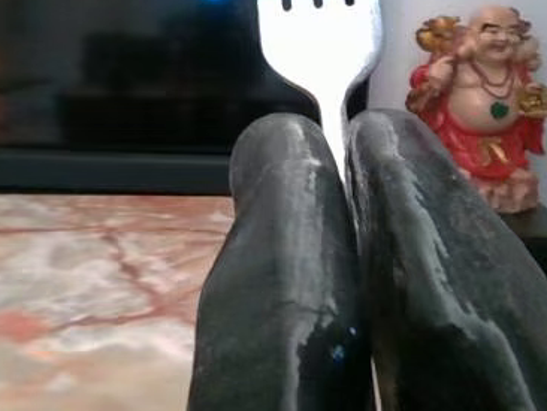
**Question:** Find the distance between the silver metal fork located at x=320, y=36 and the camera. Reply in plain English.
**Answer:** Estimated at 111 millimetres.

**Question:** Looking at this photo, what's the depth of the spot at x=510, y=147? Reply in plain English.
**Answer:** It's about 1346 millimetres away.

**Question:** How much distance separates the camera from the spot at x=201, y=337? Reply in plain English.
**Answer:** Estimated at 66 millimetres.

